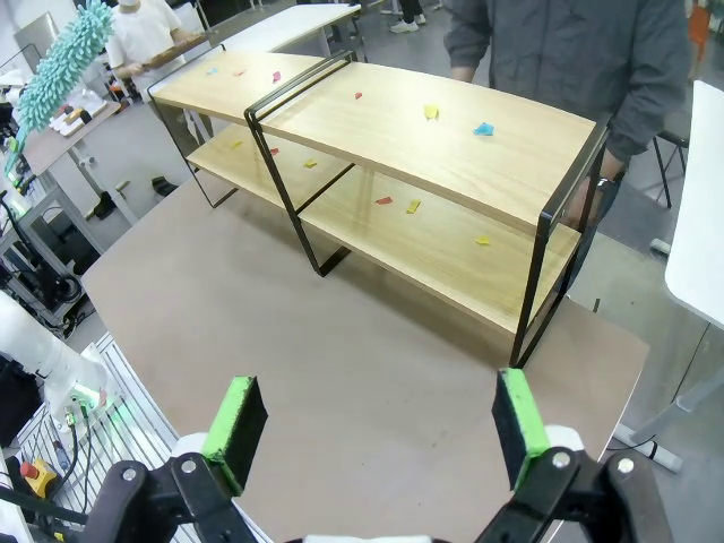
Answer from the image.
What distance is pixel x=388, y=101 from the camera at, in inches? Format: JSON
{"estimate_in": 19}
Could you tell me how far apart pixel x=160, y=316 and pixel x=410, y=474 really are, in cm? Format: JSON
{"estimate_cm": 61}
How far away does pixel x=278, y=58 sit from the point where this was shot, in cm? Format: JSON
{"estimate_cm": 67}
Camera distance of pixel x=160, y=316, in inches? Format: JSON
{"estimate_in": 32}
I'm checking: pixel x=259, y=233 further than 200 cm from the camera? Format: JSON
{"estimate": false}
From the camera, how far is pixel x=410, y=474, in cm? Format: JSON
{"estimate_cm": 53}
